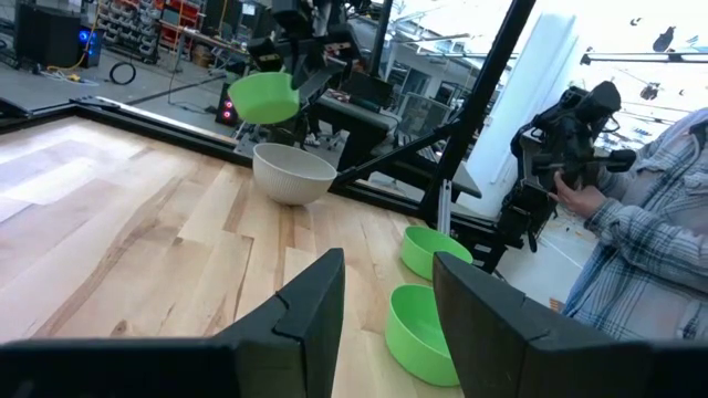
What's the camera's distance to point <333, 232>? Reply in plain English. Point <333, 232> sits about 0.610 m away.
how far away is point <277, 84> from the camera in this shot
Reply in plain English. It's roughly 0.551 m from the lens.
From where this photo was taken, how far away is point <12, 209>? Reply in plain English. The depth is 0.364 m.
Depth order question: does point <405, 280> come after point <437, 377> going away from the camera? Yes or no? Yes.
